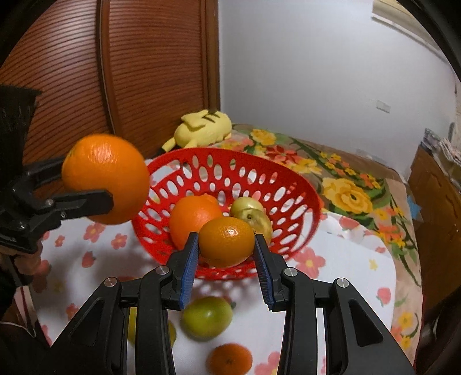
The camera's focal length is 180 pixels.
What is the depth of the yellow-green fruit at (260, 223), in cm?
23.2
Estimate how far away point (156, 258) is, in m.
0.153
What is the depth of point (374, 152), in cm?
141.6
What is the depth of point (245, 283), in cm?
21.9
